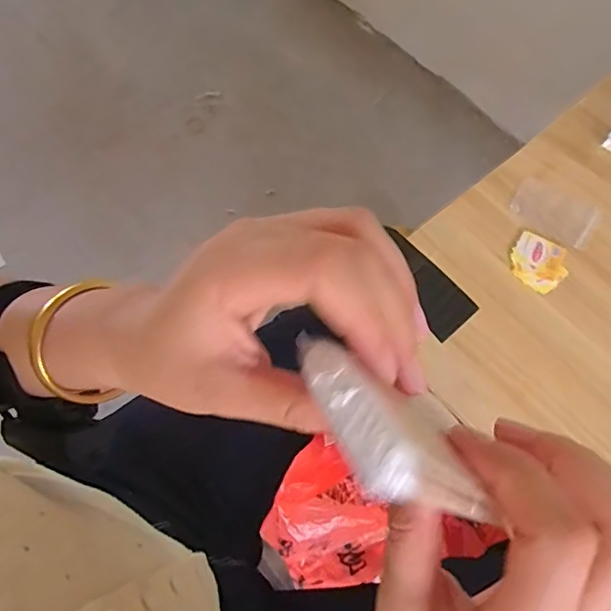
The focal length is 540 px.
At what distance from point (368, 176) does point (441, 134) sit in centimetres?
20.0

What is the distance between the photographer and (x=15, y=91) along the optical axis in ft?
4.603

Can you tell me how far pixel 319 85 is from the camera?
1.375 m

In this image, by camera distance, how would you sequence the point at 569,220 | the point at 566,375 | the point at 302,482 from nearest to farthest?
1. the point at 566,375
2. the point at 569,220
3. the point at 302,482

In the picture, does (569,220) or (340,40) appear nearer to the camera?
(569,220)

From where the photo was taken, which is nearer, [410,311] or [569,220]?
[410,311]

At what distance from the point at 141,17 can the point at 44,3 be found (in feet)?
0.916

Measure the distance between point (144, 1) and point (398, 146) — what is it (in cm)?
77.9

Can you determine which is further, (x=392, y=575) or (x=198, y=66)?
(x=198, y=66)

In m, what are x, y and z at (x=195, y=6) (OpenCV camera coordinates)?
(-0.292, -0.793, 1.423)

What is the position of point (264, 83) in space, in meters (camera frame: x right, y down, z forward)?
(-0.108, -0.580, 1.402)

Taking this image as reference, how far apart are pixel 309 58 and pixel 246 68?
0.168m

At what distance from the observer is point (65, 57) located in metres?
1.381

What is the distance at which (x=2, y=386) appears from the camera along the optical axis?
29.1 cm

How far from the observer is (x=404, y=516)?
19.4 cm

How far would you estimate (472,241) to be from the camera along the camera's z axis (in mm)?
639

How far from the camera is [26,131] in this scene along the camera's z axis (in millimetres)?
1407

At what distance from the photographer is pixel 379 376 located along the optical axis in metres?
0.180

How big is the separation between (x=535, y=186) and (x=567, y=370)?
9.10 inches

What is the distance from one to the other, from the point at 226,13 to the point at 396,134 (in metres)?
0.553

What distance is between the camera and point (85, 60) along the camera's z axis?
138.2cm

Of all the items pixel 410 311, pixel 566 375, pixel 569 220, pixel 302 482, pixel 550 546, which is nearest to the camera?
pixel 550 546

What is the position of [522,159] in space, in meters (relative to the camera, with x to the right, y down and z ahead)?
(0.274, -0.185, 0.679)
